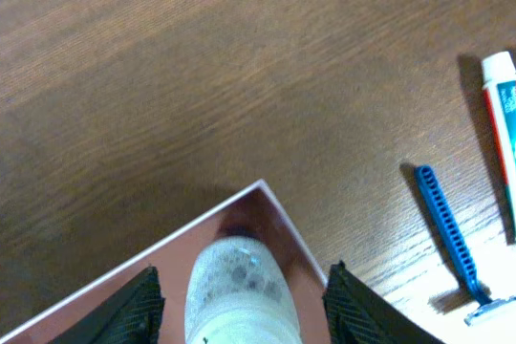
<question>moving the gripper 0.2 m forward: do the fingertips end up short of the blue razor located at column 429, row 185? (yes/no)</question>
<answer>No.</answer>
<question>Which side of the image should the blue razor located at column 429, row 185 move toward to become horizontally centred?</question>
<answer>left</answer>
